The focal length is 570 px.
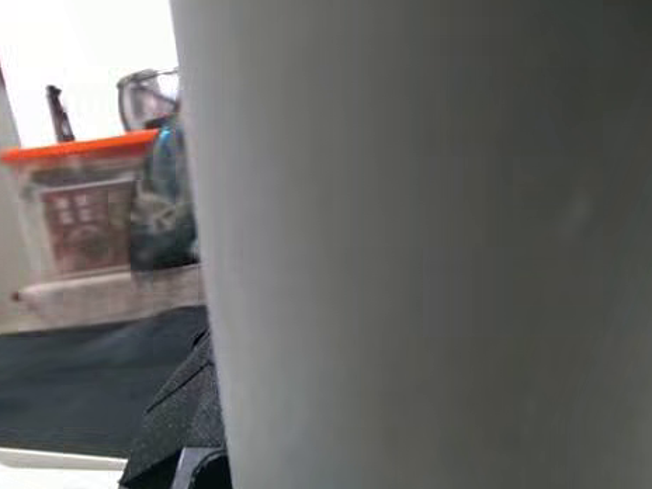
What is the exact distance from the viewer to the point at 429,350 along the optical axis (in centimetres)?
4.8

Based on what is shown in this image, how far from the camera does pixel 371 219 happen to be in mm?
45

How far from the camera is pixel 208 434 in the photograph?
6.8 cm

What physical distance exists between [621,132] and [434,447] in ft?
0.10

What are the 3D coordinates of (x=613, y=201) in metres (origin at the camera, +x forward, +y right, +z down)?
(0.042, 0.022, -0.003)

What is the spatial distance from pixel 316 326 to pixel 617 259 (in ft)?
0.08

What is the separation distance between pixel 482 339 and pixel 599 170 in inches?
0.63

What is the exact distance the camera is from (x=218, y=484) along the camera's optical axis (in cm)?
6.6

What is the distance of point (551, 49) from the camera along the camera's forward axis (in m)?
0.04

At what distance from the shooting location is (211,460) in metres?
0.07

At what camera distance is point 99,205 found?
41.58 inches

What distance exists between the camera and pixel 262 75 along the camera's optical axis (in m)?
0.04

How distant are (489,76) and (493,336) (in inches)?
0.82

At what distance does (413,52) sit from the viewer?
0.04 m

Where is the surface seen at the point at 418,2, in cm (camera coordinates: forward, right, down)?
(3.8, 0.6, -1.7)

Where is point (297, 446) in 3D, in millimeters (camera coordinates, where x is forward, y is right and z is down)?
(58, -3, 20)
